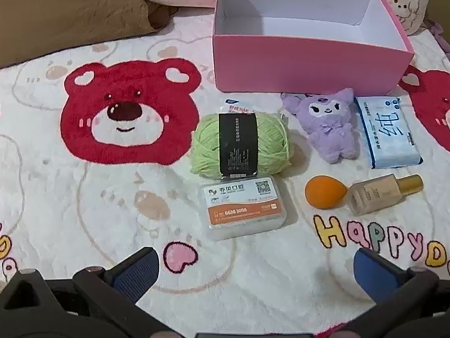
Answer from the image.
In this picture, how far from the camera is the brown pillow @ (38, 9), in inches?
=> 16.5 in
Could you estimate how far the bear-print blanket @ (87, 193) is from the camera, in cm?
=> 36.5 cm
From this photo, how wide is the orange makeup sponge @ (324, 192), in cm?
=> 4.9 cm
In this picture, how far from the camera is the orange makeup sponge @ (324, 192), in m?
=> 0.352 m
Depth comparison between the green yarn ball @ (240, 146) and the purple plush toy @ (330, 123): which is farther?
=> The purple plush toy
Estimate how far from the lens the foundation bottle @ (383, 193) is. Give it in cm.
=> 35.7 cm
